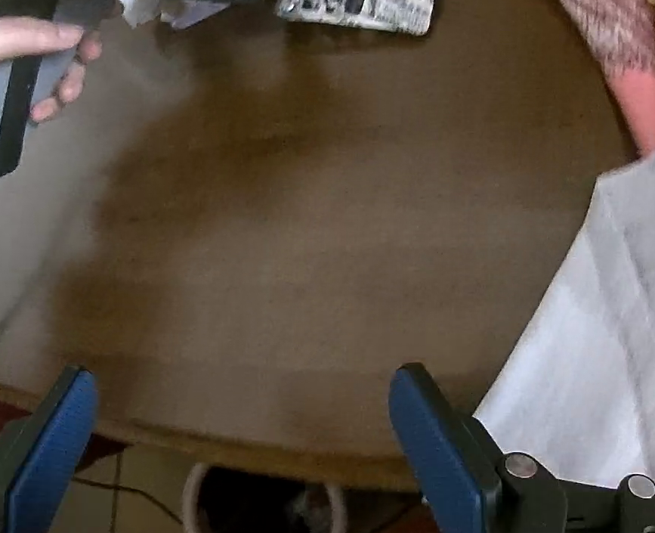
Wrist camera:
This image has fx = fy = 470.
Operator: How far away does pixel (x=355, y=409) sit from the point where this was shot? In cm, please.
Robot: 15.5
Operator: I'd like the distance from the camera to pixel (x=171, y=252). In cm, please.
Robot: 20.1
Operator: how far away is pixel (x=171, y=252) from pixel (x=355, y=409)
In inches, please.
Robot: 4.3
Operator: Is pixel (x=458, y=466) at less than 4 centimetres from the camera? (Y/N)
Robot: N
